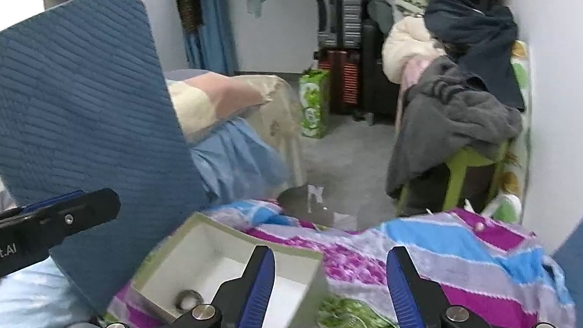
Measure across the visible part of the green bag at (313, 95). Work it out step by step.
Actual size ~ 38.9 cm
Endpoints: (313, 68), (315, 138)
Size in pixels = sqrt((315 - 313)**2 + (138 - 68)**2) = 70 px
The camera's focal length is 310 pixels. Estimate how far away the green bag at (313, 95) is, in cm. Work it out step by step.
Distance = focal length * actual size / size in pixels = 310 * 38.9 / 70 = 172.3 cm
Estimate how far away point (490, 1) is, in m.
1.195
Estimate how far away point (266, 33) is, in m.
2.388
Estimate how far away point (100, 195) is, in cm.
13.7
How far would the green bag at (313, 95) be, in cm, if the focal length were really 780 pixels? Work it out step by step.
Distance = focal length * actual size / size in pixels = 780 * 38.9 / 70 = 433.5 cm
